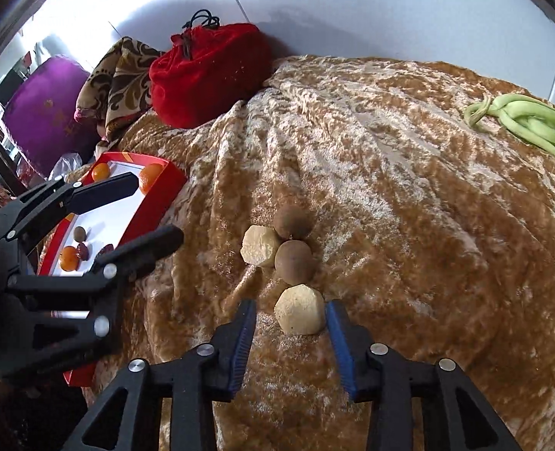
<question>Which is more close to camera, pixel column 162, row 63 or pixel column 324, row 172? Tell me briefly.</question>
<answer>pixel column 324, row 172</answer>
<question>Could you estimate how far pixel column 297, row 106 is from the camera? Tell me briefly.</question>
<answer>It's about 0.20m away.</answer>
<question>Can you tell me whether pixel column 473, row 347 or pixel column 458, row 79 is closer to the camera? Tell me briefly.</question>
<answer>Pixel column 473, row 347.</answer>
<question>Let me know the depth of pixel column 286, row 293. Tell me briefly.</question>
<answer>0.13m or so.</answer>
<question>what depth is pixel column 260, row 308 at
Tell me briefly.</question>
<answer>I'd say 0.14m.</answer>
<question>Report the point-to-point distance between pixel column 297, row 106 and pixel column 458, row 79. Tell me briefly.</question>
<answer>approx 0.18m</answer>
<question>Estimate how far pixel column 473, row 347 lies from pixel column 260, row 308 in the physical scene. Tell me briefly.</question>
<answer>0.13m</answer>
